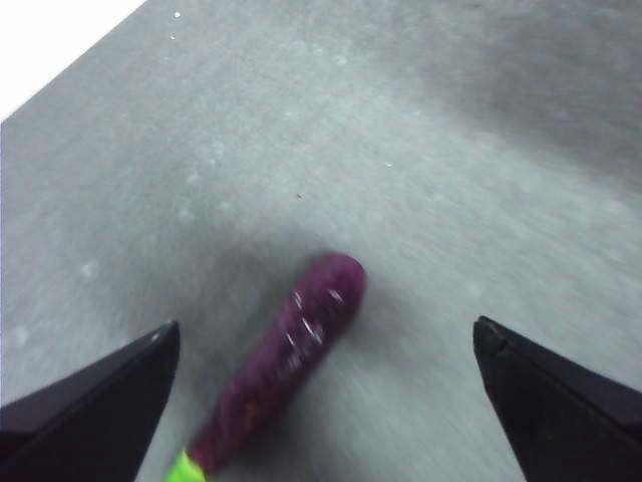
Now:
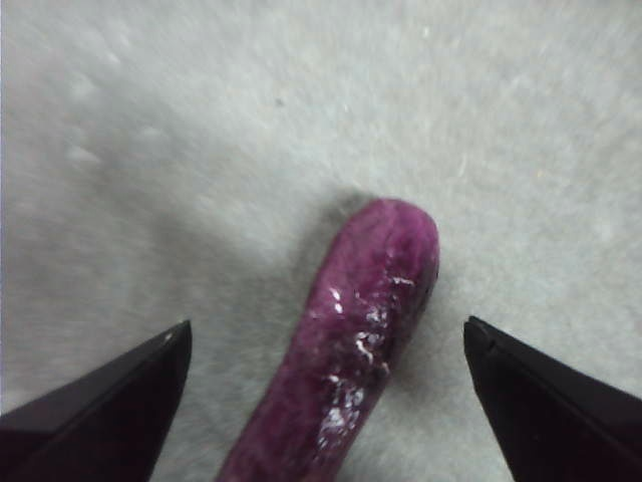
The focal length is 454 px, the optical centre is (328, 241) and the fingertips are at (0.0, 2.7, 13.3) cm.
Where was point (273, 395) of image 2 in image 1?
[258, 344]
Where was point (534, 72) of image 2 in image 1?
[448, 194]
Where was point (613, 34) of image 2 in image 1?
[501, 175]
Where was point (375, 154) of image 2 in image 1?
[347, 230]
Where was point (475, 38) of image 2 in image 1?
[417, 171]
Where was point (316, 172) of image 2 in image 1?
[311, 236]
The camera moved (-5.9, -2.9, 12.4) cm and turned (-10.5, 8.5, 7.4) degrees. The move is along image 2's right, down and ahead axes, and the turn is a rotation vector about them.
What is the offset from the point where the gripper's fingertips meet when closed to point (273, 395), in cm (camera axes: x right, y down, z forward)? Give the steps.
In image 1: (258, 344)
Lens distortion: small
Corrected for the turn = (258, 344) rotated by (10.5, -8.5, -7.4) degrees = (199, 274)
Disparity in y = 274 - 395 = -121 px
Pixels from centre = 274 - 241 = 33 px
Depth = (focal length * move down - pixels from centre * move ahead) / disparity = (454 * (-2.9) - 33 * 12.4) / (-121) = (-1316.6 - 409.2) / (-121) = -1725.8 / (-121) = 14.3 cm
Right of the camera = (x - centre x) * depth / focal length = (273 - 328) * 14.3 / 454 = -1.7 cm
Down from the camera = (y - centre y) * depth / focal length = (395 - 241) * 14.3 / 454 = 4.9 cm
From the fingertips = (right, down, depth) - fingertips = (-1.7, 4.9, 14.3) - (0.0, 2.7, 13.3) = (-1.7, 2.2, 1.0) cm
Would closing now pinch that exact spot? no
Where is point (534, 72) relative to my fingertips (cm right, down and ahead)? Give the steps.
In image 1: (448, 194)
Lens distortion: small
Corrected for the turn = (448, 194) rotated by (10.5, -8.5, -7.4) degrees = (369, 99)
Disparity in x = 369 - 534 = -165 px
Pixels from centre = 369 - 328 = 41 px
Depth = (focal length * move right - pixels from centre * move ahead) / disparity = (454 * (-5.9) - 41 * 12.4) / (-165) = (-2678.6 - 508.4) / (-165) = -3187 / (-165) = 19.3 cm
Right of the camera = (x - centre x) * depth / focal length = (534 - 328) * 19.3 / 454 = 8.8 cm
Down from the camera = (y - centre y) * depth / focal length = (72 - 241) * 19.3 / 454 = -7.2 cm
From the fingertips = (right, down, depth) - fingertips = (8.8, -7.2, 19.3) - (0.0, 2.7, 13.3) = (8.8, -9.9, 6.0) cm
Would closing now pinch that exact spot? no
